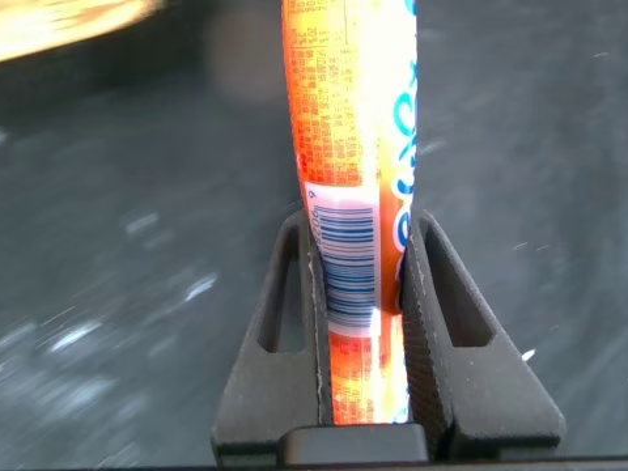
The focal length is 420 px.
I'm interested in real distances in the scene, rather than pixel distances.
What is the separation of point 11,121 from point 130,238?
0.055 meters

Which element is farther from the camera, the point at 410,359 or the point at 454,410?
the point at 410,359

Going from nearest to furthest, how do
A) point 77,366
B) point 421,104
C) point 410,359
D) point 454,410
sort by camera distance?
point 454,410
point 410,359
point 77,366
point 421,104

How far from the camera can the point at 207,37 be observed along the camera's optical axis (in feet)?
0.567

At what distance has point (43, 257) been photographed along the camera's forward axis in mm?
151

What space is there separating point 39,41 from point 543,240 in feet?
0.991

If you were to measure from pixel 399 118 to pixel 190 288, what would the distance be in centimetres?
12.4

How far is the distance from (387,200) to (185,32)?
128 millimetres

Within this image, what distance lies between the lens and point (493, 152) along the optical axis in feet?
0.856

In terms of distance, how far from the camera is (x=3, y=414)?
14.8 cm

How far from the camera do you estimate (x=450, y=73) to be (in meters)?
0.239

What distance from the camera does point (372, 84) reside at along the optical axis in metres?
0.079

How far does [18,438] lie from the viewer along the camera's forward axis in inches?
5.92

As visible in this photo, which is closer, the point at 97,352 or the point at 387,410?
the point at 387,410

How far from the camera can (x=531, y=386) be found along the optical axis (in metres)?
0.068

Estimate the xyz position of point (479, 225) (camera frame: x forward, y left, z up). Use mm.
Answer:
(259, -102, 6)

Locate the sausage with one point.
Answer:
(349, 106)

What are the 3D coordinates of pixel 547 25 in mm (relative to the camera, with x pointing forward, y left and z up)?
(277, -156, 140)
